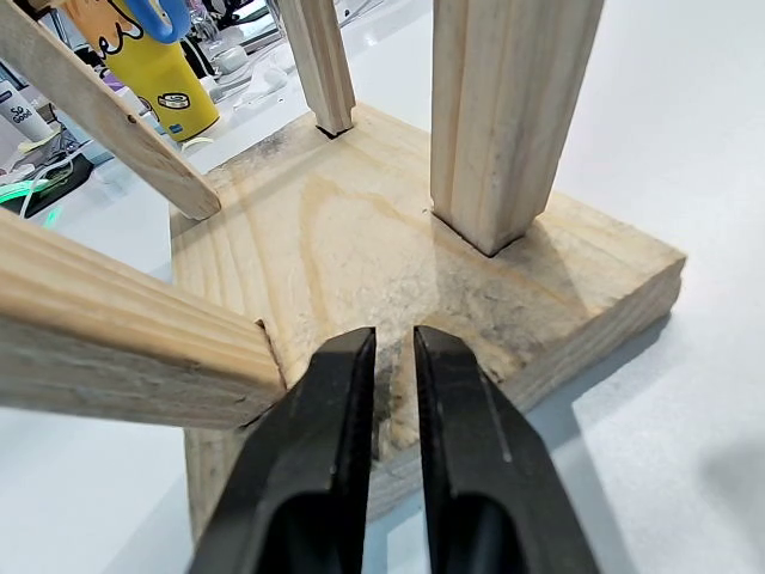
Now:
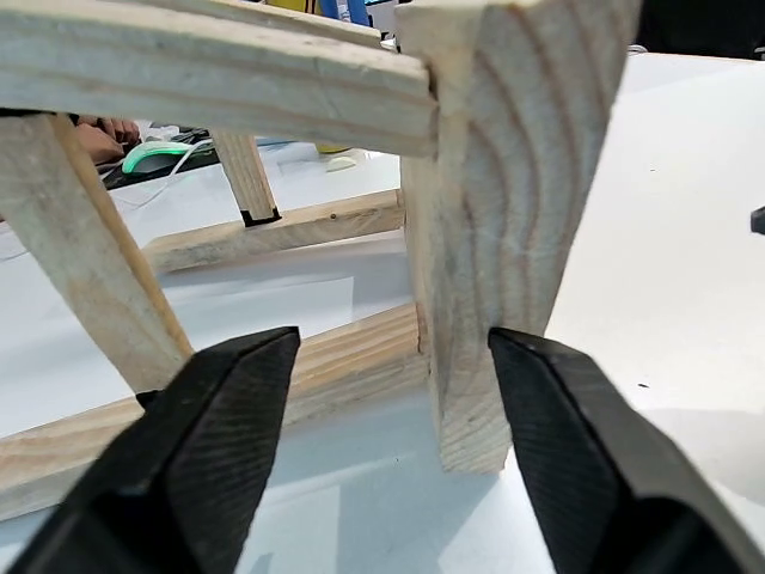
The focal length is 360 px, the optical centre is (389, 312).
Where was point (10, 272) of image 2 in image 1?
out of view
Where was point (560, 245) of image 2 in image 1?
moved
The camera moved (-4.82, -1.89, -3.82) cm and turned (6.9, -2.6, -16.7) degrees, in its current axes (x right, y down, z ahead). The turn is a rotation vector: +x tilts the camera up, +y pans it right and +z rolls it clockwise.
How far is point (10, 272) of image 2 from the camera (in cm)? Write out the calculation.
Same point in image 1: out of view, so can't triangulate
Depth: about 36.8 cm
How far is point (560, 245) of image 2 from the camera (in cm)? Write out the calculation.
Same point in image 1: it moved, so can't triangulate
Depth: about 8.2 cm
